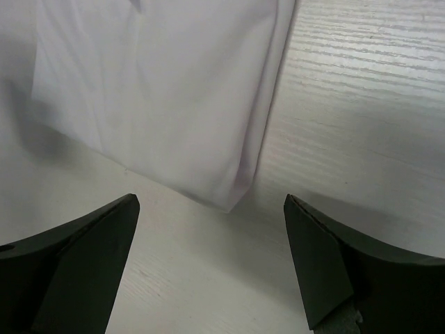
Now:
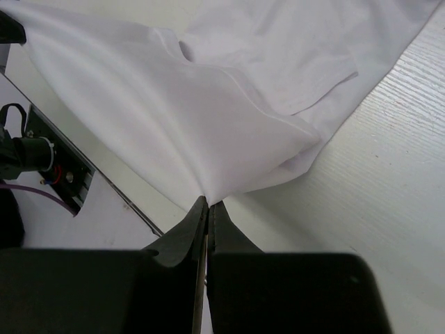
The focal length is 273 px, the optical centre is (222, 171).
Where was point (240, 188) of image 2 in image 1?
moved
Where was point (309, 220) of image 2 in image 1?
out of view
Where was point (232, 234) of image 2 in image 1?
on the gripper
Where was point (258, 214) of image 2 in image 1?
out of view
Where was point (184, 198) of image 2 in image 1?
moved
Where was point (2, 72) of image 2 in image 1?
out of view
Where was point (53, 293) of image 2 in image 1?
on the gripper
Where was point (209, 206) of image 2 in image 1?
on the gripper
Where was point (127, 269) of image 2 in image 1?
on the gripper
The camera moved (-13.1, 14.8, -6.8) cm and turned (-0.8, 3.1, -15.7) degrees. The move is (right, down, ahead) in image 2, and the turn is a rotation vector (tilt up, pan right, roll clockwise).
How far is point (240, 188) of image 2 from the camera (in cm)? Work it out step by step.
In image 1: it moved, so can't triangulate
Depth ≈ 15.9 cm
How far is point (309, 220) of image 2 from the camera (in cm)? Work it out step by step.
In image 1: out of view, so can't triangulate
Depth ≈ 30.0 cm
